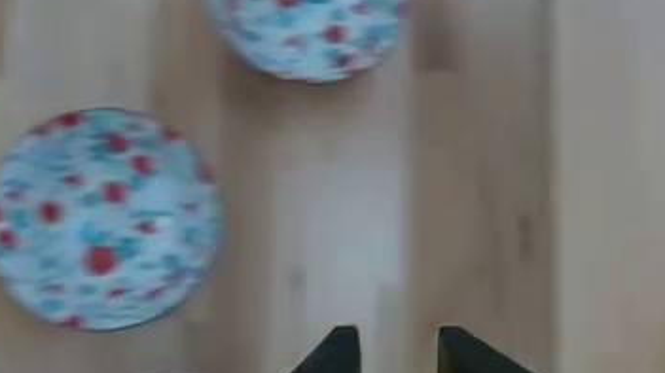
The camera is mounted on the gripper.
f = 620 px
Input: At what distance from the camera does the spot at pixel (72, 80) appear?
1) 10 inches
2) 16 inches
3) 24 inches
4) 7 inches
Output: 2) 16 inches
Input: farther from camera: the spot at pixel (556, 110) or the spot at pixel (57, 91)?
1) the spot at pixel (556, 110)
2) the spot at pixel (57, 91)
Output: 2) the spot at pixel (57, 91)
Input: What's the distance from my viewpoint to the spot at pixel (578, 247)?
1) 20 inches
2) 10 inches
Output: 2) 10 inches
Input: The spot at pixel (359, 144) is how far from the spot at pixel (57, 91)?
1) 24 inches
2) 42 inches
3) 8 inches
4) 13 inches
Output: 3) 8 inches
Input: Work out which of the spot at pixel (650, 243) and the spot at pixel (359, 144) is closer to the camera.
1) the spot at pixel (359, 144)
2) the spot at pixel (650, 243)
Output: 2) the spot at pixel (650, 243)
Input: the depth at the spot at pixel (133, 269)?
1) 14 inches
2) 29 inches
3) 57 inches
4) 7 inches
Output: 1) 14 inches
